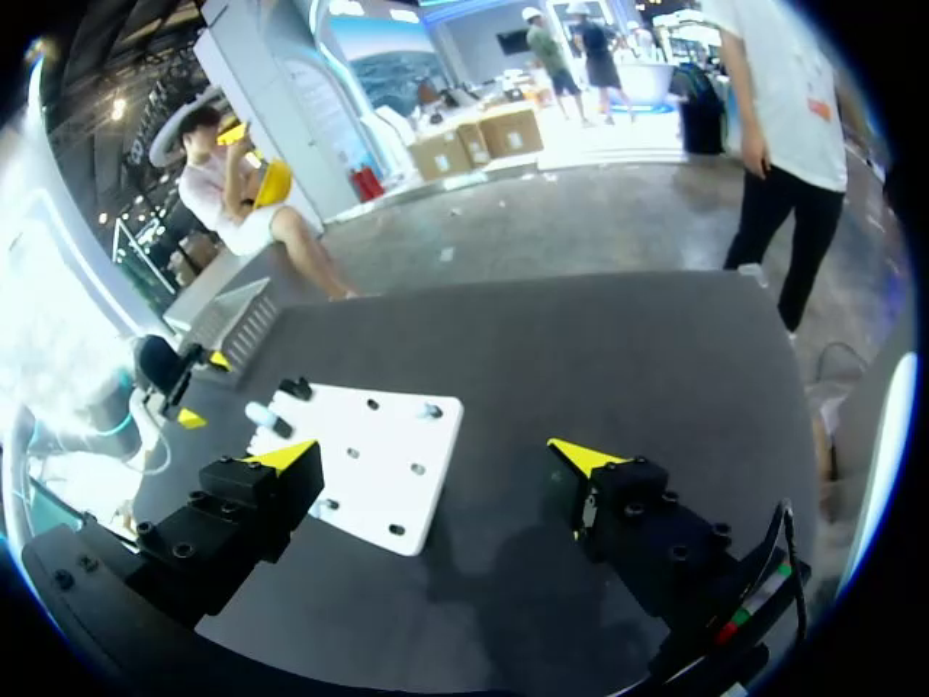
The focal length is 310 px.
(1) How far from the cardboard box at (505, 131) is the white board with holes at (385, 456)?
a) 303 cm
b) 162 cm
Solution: a) 303 cm
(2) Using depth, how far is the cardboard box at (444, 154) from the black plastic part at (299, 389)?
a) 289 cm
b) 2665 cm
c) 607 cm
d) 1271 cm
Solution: a) 289 cm
